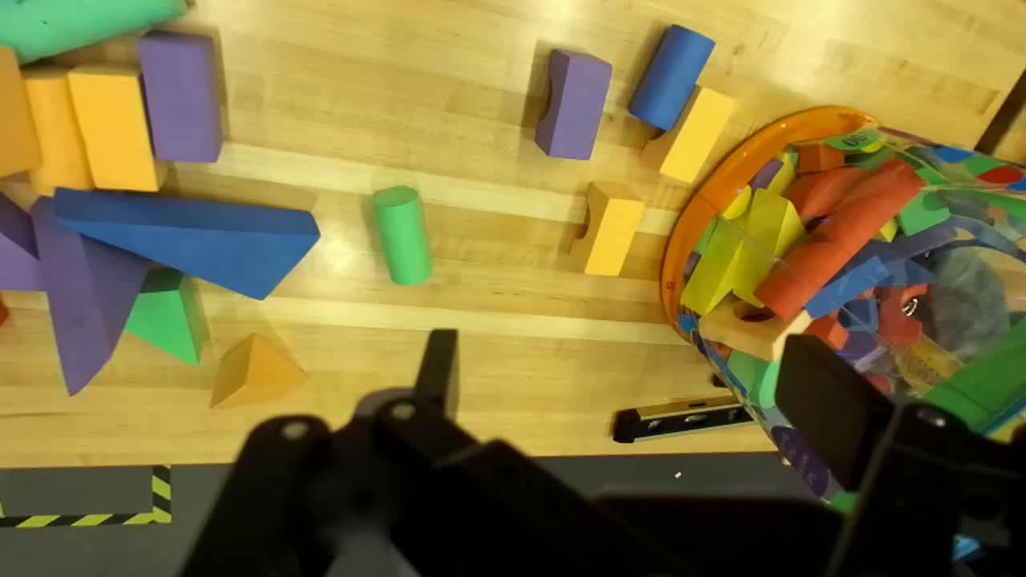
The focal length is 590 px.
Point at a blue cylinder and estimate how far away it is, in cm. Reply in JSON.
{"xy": [685, 49], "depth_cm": 45.5}
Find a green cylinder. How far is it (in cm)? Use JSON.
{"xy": [397, 201], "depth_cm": 46.2}
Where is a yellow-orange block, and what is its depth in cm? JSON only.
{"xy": [126, 169], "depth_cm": 38.7}
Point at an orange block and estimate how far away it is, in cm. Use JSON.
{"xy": [62, 171], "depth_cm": 37.7}
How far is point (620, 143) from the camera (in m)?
0.520
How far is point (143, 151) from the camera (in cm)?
38.4
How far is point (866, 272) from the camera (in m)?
0.460
